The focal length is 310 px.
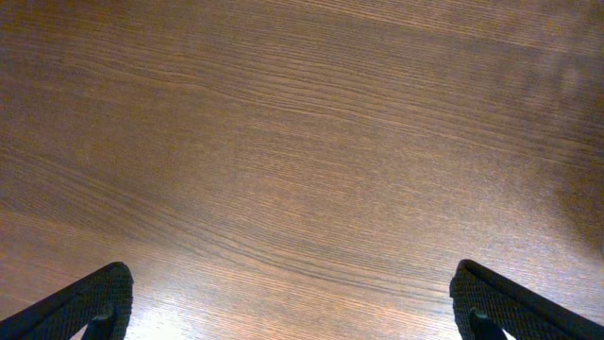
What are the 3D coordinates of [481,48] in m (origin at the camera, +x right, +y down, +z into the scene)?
(0.176, -0.120, 0.298)

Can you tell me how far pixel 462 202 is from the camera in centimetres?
30.1

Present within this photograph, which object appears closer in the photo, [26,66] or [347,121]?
[347,121]

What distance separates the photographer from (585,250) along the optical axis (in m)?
0.290

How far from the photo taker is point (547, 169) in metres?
0.293

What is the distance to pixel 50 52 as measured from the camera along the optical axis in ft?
1.123

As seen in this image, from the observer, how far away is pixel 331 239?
1.027 feet

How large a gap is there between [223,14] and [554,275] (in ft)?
1.388

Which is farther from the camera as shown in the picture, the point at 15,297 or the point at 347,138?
the point at 15,297

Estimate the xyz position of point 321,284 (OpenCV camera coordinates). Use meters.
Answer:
(0.019, 0.117, 0.314)

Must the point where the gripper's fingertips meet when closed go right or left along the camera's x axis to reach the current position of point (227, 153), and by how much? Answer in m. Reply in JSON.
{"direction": "left", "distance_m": 0.078}

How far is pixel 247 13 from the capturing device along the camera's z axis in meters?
0.320

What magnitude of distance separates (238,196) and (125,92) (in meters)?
0.171

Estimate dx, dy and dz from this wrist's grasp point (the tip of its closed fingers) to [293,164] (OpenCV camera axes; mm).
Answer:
(-8, -40, 221)

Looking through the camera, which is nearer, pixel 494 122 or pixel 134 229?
pixel 494 122

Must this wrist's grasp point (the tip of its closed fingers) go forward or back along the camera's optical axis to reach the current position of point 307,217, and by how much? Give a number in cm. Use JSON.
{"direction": "forward", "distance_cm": 22.0}

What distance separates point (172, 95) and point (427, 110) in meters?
0.266

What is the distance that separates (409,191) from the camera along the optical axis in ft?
1.002

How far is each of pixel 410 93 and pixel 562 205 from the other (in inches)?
7.15

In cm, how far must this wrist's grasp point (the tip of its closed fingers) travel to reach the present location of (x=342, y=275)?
23.2

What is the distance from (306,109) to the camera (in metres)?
0.315

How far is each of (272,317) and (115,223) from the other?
20.0cm

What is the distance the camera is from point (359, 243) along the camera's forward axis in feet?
1.018

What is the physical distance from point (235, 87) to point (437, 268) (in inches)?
10.87

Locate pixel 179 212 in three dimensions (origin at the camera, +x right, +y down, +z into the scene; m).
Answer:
(-0.132, 0.045, 0.328)
